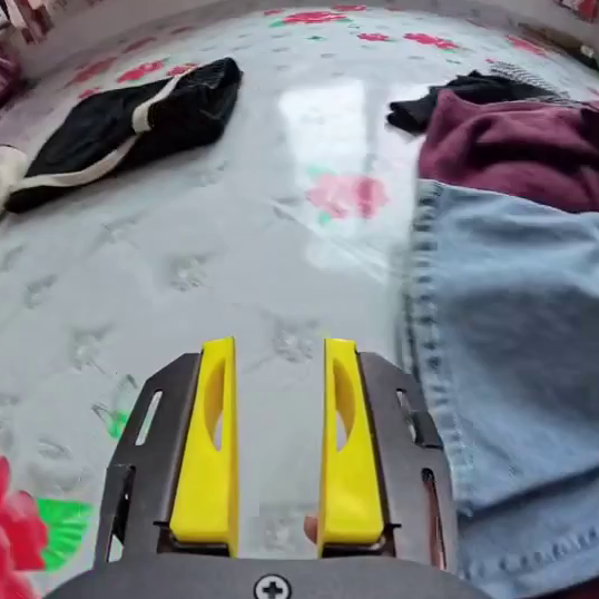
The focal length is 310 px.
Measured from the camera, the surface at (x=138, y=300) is 327 millimetres away.
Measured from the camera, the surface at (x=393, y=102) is 480 millimetres away.
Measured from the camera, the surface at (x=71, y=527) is 185 millimetres away.
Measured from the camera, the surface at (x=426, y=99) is 491 millimetres away.
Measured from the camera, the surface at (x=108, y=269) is 357 millimetres away.
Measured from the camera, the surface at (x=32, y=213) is 469 millimetres away.
